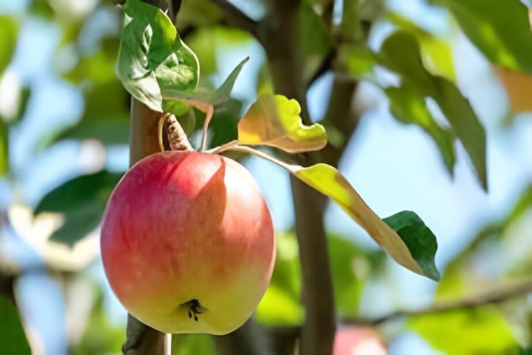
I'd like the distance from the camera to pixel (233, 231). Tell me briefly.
The depth of pixel (233, 231) is 16.6 inches.
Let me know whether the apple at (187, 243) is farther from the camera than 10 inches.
yes
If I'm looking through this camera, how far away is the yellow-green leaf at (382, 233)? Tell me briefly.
The camera is separated from the yellow-green leaf at (382, 233) by 16.6 inches.
